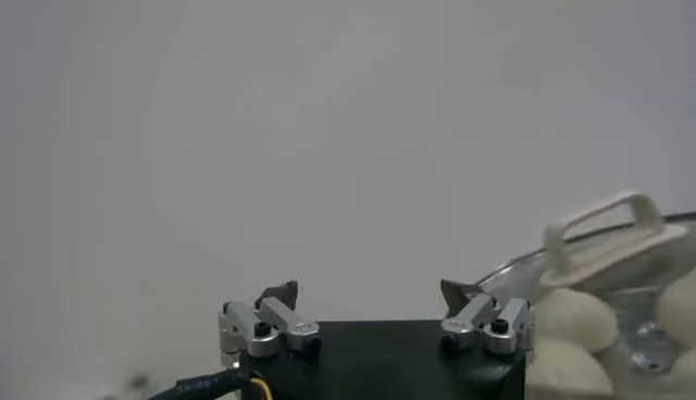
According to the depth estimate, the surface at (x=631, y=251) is 36.5 centimetres from the camera.
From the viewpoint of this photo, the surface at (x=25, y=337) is 65.9 centimetres away.
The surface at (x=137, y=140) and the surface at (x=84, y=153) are 10.2 centimetres apart.
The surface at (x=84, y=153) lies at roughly 65.1 centimetres from the camera.
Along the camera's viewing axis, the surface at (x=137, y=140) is 64.9 centimetres out.
